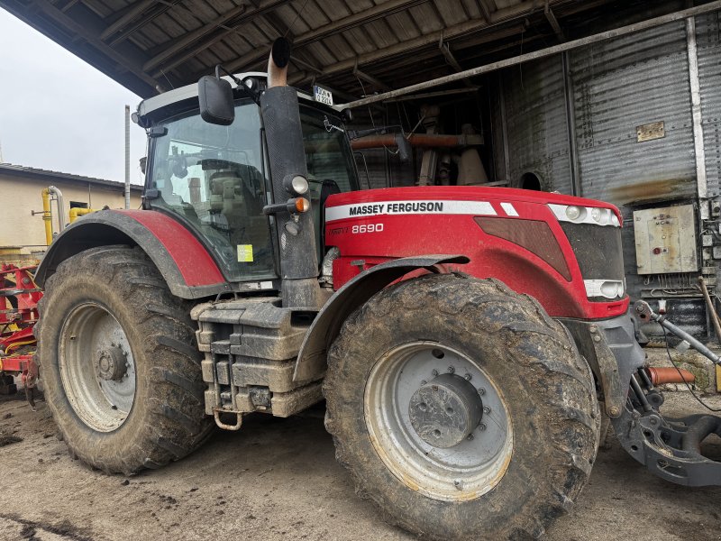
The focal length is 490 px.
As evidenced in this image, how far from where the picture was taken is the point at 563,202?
259 centimetres

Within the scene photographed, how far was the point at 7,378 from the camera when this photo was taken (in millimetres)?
5133

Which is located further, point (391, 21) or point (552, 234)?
point (391, 21)

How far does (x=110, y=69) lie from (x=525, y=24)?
17.3 feet

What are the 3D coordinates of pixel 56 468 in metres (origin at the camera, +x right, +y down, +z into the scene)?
(-2.09, 1.36, 3.37)

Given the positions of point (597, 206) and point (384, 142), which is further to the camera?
point (384, 142)

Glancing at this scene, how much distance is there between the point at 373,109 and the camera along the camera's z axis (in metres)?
7.77

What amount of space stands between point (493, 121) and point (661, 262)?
11.0ft

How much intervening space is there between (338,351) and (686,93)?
513 cm

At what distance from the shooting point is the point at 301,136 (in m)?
2.91

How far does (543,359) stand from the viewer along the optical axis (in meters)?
2.02

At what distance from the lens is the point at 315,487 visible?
2883 mm

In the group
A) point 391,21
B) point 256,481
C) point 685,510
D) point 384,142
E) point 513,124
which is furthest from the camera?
point 513,124

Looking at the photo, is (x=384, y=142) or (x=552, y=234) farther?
(x=384, y=142)

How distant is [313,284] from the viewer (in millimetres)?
2908

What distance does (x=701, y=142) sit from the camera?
524 centimetres

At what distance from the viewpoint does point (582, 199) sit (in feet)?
8.77

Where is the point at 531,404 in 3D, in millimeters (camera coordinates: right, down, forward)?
(714, 560, 2047)

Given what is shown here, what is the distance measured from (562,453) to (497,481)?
0.34 metres

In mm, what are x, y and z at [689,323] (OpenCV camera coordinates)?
(3630, 581, 5395)

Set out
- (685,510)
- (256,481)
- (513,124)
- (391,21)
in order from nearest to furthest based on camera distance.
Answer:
(685,510) → (256,481) → (391,21) → (513,124)

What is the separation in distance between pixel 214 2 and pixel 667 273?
5986 mm

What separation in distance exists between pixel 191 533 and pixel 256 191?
1.95 meters
